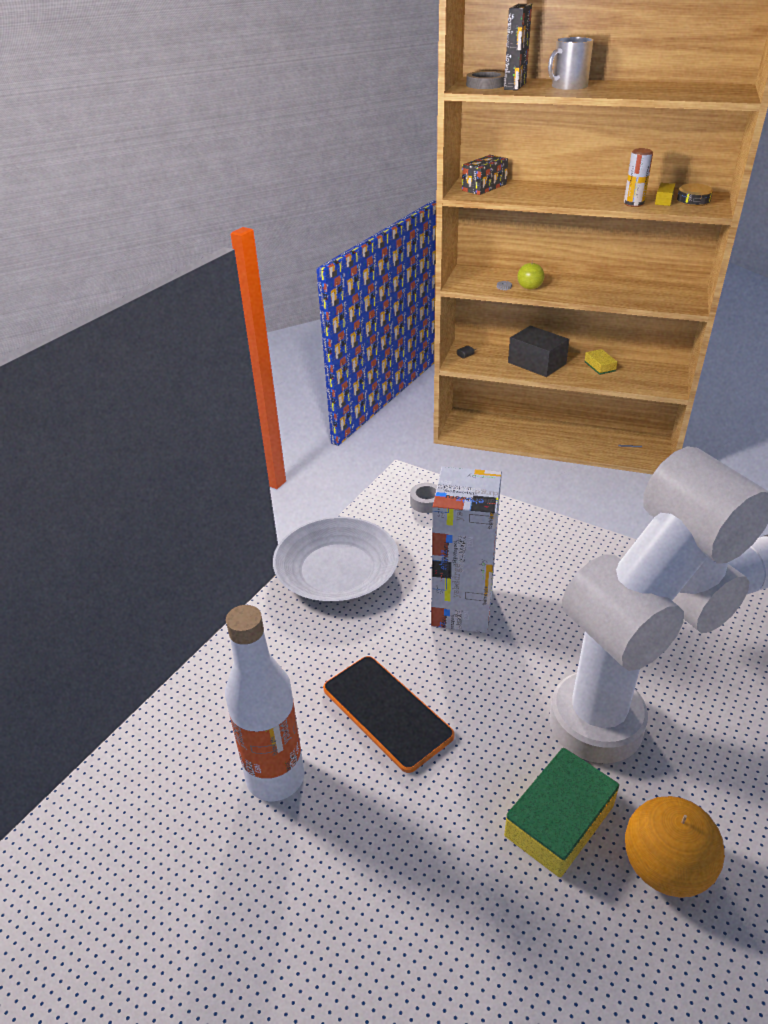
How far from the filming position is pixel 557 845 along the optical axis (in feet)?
2.297

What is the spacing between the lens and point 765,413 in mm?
2759

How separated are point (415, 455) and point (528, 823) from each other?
195.8cm

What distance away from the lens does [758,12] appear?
1.894 meters

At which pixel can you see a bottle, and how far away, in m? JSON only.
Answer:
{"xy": [262, 710], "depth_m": 0.697}

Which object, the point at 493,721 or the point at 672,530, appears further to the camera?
the point at 493,721

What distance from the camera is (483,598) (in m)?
0.914

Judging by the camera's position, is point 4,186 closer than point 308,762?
No

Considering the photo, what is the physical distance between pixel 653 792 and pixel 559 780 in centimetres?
10.6

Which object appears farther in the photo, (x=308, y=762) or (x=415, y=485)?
(x=415, y=485)

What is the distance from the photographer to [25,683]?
110.6 cm

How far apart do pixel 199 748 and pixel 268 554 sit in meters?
0.729

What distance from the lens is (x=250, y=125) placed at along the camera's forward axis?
2874mm

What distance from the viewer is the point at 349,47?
9.481ft

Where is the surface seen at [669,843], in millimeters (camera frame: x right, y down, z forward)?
(240, 279, 664)

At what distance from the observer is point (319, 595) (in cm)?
98.7

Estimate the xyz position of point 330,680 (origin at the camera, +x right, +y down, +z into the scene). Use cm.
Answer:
(-6.0, 19.0, 89.0)

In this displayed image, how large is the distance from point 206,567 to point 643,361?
169.4cm
